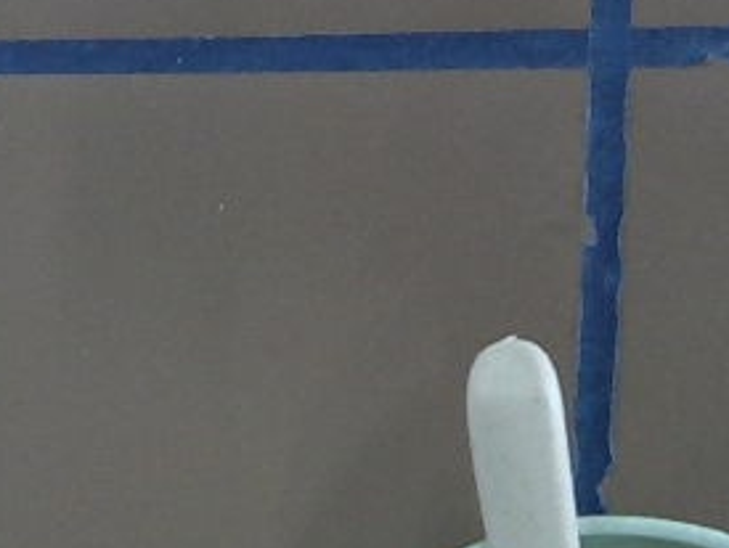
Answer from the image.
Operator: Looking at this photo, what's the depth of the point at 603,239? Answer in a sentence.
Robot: It's 28.6cm away.
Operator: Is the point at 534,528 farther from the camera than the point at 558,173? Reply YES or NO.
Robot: NO
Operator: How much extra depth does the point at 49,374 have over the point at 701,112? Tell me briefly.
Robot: By about 5.0cm.
